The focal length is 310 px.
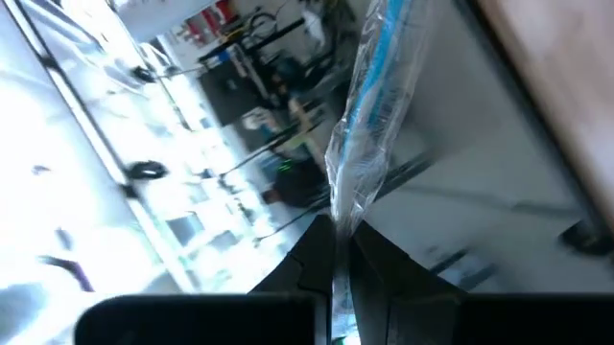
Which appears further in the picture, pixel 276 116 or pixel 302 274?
pixel 276 116

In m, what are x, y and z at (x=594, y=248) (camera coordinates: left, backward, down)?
(-0.365, -0.395, 0.093)

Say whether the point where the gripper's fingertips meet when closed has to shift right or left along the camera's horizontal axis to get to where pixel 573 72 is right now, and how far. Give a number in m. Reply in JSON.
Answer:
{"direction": "right", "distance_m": 0.266}

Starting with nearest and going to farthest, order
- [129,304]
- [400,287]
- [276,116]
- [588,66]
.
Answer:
1. [129,304]
2. [400,287]
3. [588,66]
4. [276,116]

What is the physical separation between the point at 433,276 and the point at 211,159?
390.2cm

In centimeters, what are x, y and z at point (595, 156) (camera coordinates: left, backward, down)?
(-31.6, -34.1, -2.2)

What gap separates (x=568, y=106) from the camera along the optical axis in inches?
13.53

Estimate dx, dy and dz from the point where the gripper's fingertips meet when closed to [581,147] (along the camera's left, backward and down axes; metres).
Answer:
(-0.299, -0.240, -0.052)

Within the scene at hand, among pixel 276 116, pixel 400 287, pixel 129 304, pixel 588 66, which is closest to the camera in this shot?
pixel 129 304

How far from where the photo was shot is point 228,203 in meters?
3.757

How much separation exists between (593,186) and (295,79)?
3.399 meters

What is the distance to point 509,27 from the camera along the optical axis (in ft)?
1.204

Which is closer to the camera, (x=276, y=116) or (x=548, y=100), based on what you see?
(x=548, y=100)

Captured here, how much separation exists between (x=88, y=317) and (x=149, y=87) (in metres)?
4.278

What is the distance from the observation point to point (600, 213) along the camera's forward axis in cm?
36.5

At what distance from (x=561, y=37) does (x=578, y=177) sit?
16.7 cm

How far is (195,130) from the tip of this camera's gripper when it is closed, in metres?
3.944

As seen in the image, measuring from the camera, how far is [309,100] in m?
3.544

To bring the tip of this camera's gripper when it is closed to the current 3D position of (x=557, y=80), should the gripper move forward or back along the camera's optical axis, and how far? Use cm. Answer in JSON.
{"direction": "forward", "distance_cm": 23.2}

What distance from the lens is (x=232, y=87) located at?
362.8 centimetres

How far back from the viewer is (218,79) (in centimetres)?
363.0

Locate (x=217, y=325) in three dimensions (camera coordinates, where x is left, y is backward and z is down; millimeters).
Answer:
(11, -36, 17)

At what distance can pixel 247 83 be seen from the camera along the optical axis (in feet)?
11.863

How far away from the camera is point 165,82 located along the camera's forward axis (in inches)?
146.26

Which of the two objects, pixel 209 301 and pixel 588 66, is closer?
pixel 209 301

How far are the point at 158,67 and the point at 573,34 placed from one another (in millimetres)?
4145

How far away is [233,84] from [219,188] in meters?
1.238
